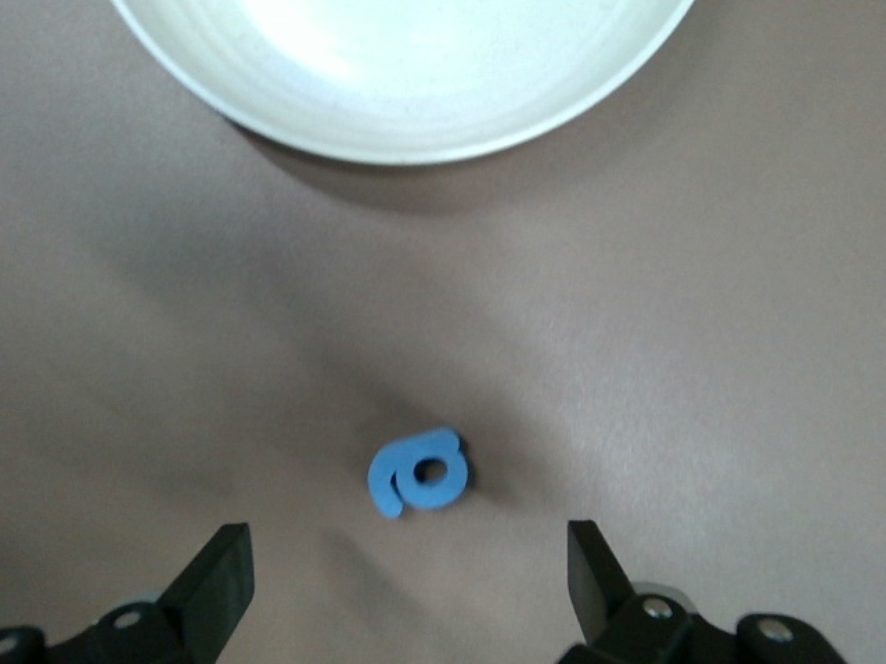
* **Cam view up-or-down from the gripper's centerline for the cream plate near (400, 76):** up
* **camera depth of the cream plate near (400, 76) (mm):** 173
* **gripper lateral delta to the cream plate near (400, 76) (mm; positive means right):** -4
